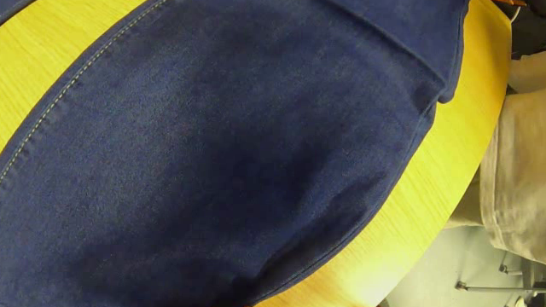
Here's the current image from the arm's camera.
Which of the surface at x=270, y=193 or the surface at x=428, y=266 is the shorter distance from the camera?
the surface at x=270, y=193

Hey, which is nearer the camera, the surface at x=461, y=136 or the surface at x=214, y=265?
the surface at x=214, y=265

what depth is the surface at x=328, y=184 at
about 13.2 centimeters

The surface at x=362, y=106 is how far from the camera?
about 14.2 centimeters

